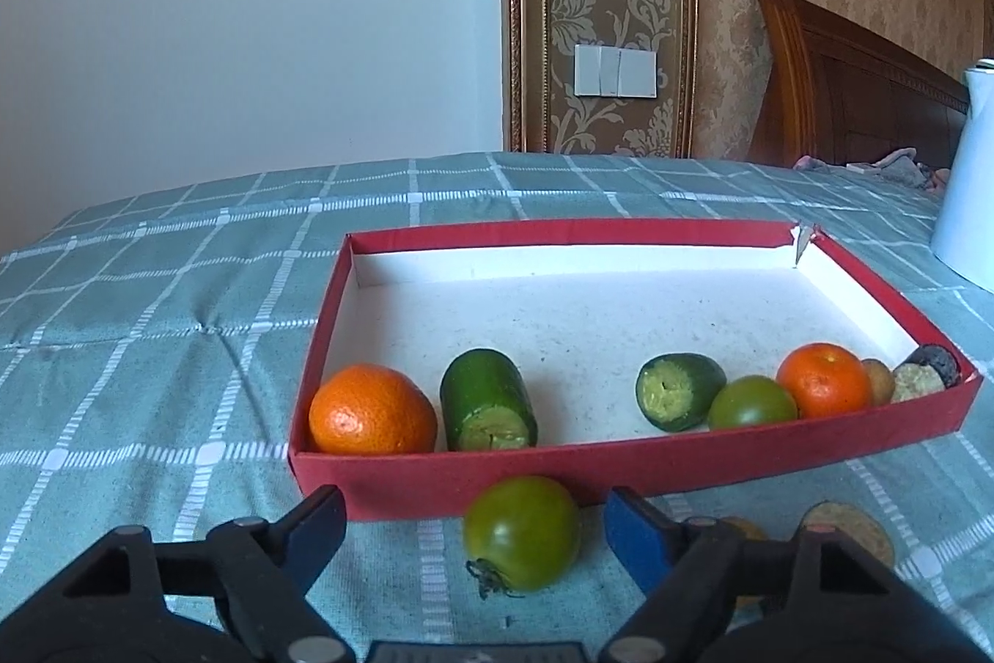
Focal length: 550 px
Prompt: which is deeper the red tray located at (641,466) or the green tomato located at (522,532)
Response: red tray

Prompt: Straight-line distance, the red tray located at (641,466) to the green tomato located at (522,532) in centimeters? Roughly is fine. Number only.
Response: 5

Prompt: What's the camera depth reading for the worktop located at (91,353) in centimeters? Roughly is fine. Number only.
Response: 27

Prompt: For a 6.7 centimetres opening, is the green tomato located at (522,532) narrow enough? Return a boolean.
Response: True

